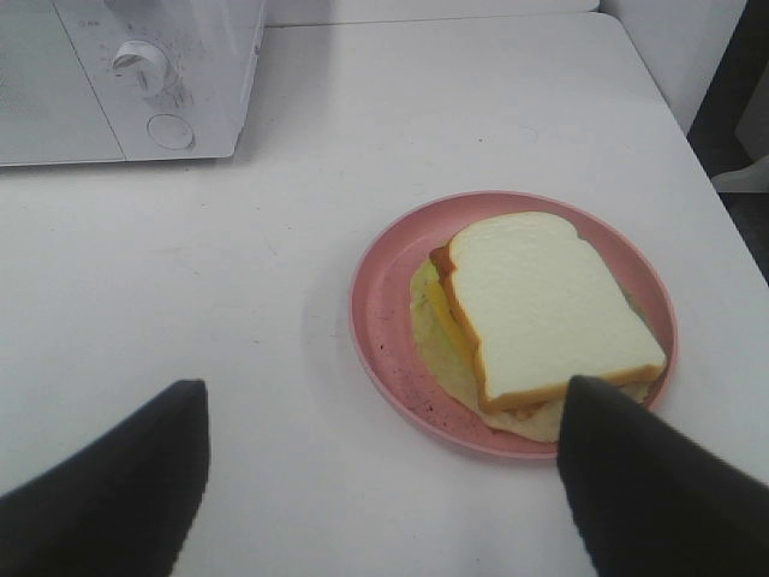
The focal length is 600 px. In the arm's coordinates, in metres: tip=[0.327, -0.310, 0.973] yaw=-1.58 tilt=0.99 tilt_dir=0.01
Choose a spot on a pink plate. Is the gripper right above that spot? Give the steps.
Pink plate: pixel (380, 317)
Spot straight below the gripper: below the picture
Offset right in the picture ~ -0.005 m
Offset up in the picture ~ 0.168 m
Picture right, in the arm's axes = (cos(yaw), sin(yaw)) = (cos(-1.58), sin(-1.58)) = (-0.009, -1.000)
Picture up, in the arm's axes = (-sin(yaw), cos(yaw)) = (1.000, -0.009)
Move = offset right * picture right + offset up * picture up = -0.005 * (-0.009, -1.000) + 0.168 * (1.000, -0.009) = (0.168, 0.003) m
Target = tip + move = (0.327, -0.310) + (0.168, 0.003) = (0.495, -0.307) m
Length of the move = sqrt(0.168**2 + 0.003**2) = 0.168 m
Lined up (within 0.02 m)? 0.168 >= 0.02, so no
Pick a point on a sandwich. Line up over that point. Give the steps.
Sandwich: pixel (522, 309)
Spot straight below the gripper: below the picture
Offset right in the picture ~ 0.082 m
Offset up in the picture ~ 0.145 m
Picture right, in the arm's axes = (cos(yaw), sin(yaw)) = (cos(-1.58), sin(-1.58)) = (-0.009, -1.000)
Picture up, in the arm's axes = (-sin(yaw), cos(yaw)) = (1.000, -0.009)
Move = offset right * picture right + offset up * picture up = 0.082 * (-0.009, -1.000) + 0.145 * (1.000, -0.009) = (0.144, -0.083) m
Target = tip + move = (0.327, -0.310) + (0.144, -0.083) = (0.471, -0.393) m
Length of the move = sqrt(0.144**2 + (-0.083)**2) = 0.166 m
Already lined up (within 0.02 m)? 0.166 >= 0.02, so no
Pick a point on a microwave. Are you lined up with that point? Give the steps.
Microwave: pixel (111, 81)
Spot straight below the gripper: below the picture
Offset right in the picture ~ -0.206 m
Offset up in the picture ~ 0.340 m
Picture right, in the arm's axes = (cos(yaw), sin(yaw)) = (cos(-1.58), sin(-1.58)) = (-0.009, -1.000)
Picture up, in the arm's axes = (-sin(yaw), cos(yaw)) = (1.000, -0.009)
Move = offset right * picture right + offset up * picture up = -0.206 * (-0.009, -1.000) + 0.340 * (1.000, -0.009) = (0.342, 0.203) m
Target = tip + move = (0.327, -0.310) + (0.342, 0.203) = (0.669, -0.107) m
Length of the move = sqrt(0.342**2 + 0.203**2) = 0.398 m
Lined up (within 0.02 m)? 0.398 >= 0.02, so no
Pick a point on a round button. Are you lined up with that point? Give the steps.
Round button: pixel (170, 131)
Spot straight below the gripper: below the picture
Offset right in the picture ~ -0.176 m
Offset up in the picture ~ 0.337 m
Picture right, in the arm's axes = (cos(yaw), sin(yaw)) = (cos(-1.58), sin(-1.58)) = (-0.009, -1.000)
Picture up, in the arm's axes = (-sin(yaw), cos(yaw)) = (1.000, -0.009)
Move = offset right * picture right + offset up * picture up = -0.176 * (-0.009, -1.000) + 0.337 * (1.000, -0.009) = (0.339, 0.173) m
Target = tip + move = (0.327, -0.310) + (0.339, 0.173) = (0.666, -0.137) m
Length of the move = sqrt(0.339**2 + 0.173**2) = 0.381 m
Lined up (within 0.02 m)? 0.381 >= 0.02, so no
